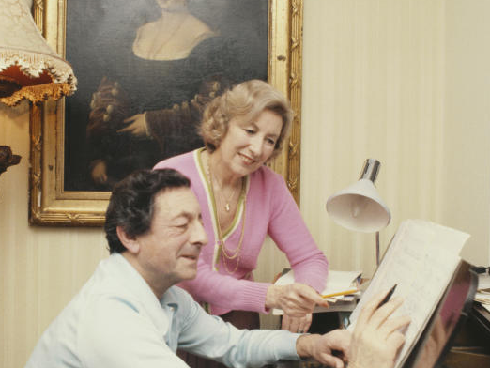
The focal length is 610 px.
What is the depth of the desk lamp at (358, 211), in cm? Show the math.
Opposite edges: (325, 204), (380, 259)
Physical span ≈ 25.7 cm
Apparent span = sqrt((380 - 325)^2 + (259 - 204)^2) = 78 px
Distance from the camera = focal length * physical span / apparent span = 610 * 25.7 / 78 = 201.0 cm
